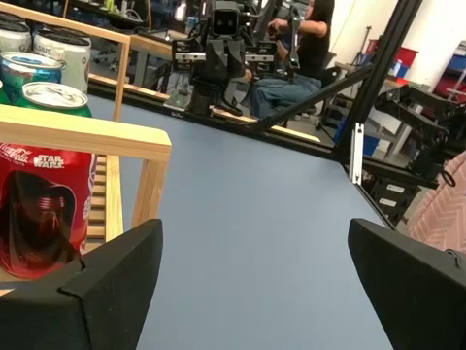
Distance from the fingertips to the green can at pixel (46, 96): twenty-four centimetres.
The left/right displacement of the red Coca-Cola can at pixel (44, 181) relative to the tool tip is thirteen centimetres left.
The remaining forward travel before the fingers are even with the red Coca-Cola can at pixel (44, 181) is ten centimetres.
